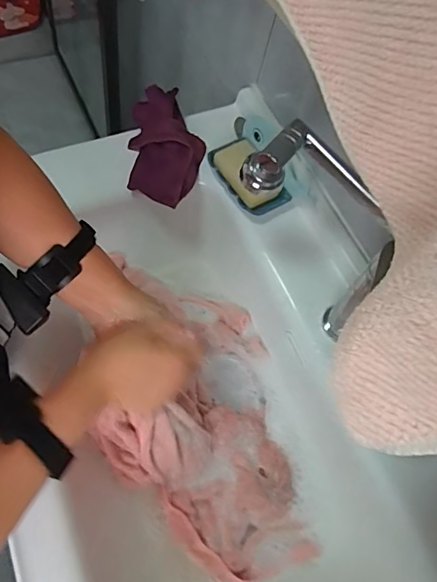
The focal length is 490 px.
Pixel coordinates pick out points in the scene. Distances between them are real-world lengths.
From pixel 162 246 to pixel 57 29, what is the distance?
1.362 metres

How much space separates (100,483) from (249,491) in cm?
19.3

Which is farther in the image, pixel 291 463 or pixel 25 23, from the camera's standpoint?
pixel 25 23

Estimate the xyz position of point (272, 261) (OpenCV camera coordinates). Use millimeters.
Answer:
(75, -45, 706)

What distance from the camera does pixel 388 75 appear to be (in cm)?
29.3

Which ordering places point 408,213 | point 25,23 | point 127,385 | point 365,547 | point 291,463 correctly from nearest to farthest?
1. point 408,213
2. point 127,385
3. point 365,547
4. point 291,463
5. point 25,23

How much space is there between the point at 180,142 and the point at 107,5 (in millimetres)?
593

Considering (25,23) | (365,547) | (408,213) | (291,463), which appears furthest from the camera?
(25,23)

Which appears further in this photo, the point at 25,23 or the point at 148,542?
the point at 25,23

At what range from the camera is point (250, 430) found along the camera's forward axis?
0.695m

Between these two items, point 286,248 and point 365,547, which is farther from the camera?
point 286,248

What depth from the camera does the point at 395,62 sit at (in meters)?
0.284

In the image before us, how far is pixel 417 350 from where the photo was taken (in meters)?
0.247

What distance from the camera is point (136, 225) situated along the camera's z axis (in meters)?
0.745

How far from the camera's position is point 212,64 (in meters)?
0.870

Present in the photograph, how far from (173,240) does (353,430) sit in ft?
1.599

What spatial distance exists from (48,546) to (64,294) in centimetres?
26.1

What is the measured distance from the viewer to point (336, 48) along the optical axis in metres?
0.333

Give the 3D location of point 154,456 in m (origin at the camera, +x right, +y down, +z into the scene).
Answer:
(-0.078, 0.195, 0.607)

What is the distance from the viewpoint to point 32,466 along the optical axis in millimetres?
384

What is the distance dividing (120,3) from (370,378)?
1.036m

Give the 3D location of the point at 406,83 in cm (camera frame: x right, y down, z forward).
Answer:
(10.8, -12.1, 28.1)

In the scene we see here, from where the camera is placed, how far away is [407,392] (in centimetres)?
27.6
